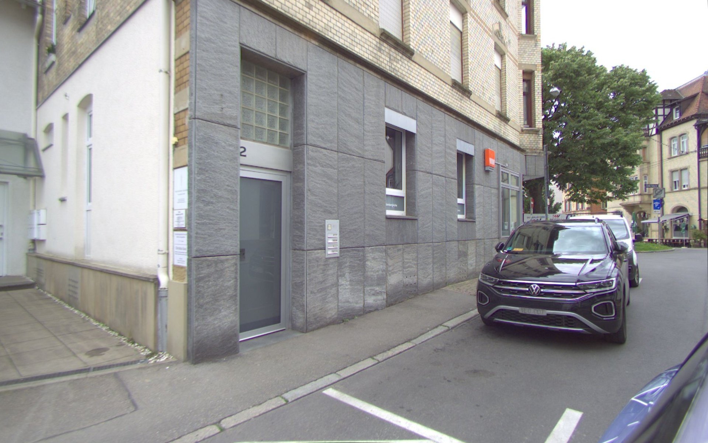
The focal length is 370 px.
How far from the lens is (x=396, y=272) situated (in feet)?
22.1

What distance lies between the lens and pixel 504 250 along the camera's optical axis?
234 inches

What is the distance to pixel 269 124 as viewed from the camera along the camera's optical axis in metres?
5.00

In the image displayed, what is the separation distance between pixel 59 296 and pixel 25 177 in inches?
157

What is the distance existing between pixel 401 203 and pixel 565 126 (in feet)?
64.5

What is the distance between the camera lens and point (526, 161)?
43.5ft

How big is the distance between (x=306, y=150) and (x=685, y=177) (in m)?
44.8

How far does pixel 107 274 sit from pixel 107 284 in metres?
0.13

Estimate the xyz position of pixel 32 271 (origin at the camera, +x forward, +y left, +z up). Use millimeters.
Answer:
(8607, 7445, -1221)

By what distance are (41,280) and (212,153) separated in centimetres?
676

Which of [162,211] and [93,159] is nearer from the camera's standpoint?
[162,211]

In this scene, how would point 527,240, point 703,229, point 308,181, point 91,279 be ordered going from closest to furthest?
point 308,181 → point 91,279 → point 527,240 → point 703,229

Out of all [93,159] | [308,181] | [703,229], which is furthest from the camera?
[703,229]

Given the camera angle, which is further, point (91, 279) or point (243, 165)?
point (91, 279)

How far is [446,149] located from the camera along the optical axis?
331 inches

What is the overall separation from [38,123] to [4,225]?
8.20 ft

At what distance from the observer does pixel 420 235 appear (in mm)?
7406

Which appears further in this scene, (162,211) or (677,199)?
(677,199)

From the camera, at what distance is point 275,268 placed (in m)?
5.15

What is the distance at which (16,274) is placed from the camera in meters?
8.92

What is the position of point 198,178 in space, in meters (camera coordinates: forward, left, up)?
(3.94, 1.62, 0.40)

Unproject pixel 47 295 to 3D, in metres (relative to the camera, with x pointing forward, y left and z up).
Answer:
(7.27, 5.98, -1.49)

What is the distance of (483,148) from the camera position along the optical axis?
399 inches
